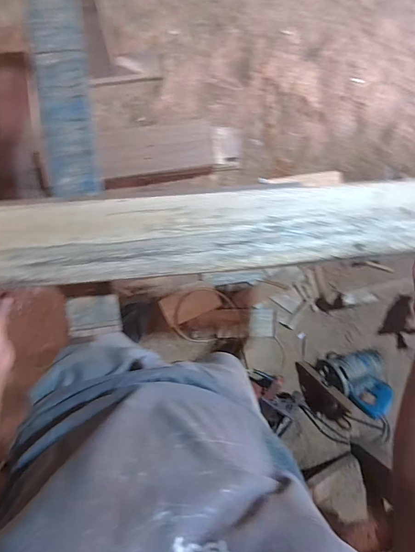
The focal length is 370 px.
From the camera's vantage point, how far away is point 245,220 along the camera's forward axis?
0.521 m

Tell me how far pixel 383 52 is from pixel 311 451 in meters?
1.468

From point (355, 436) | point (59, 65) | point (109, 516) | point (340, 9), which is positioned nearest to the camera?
point (109, 516)

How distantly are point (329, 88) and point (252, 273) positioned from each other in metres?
0.741

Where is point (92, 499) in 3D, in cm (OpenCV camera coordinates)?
(-7.3, 14.3, 22.0)

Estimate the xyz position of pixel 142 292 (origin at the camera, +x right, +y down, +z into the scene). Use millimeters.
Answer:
(-232, 64, 1295)

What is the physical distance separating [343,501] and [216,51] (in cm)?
153.1

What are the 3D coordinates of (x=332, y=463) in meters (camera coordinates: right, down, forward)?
(0.401, 0.607, 1.157)

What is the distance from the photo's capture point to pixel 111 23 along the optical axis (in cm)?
128.8

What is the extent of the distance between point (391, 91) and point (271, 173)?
0.536m

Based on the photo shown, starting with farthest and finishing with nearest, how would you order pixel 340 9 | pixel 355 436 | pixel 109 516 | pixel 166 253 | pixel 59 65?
pixel 340 9, pixel 355 436, pixel 59 65, pixel 166 253, pixel 109 516

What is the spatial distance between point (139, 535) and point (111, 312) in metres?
0.413

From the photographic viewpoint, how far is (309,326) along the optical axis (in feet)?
4.489

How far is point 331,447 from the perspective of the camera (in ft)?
4.074

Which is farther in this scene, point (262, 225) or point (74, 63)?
point (74, 63)

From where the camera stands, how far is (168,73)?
1.325 metres

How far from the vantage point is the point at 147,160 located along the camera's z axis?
130.4cm

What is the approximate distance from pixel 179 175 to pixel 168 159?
0.226 feet

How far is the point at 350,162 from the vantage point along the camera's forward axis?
54.88 inches

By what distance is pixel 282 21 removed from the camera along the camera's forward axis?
1.392 m

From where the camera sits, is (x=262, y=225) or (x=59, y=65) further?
(x=59, y=65)

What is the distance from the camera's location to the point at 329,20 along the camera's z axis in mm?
1429

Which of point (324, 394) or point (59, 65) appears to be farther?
point (324, 394)
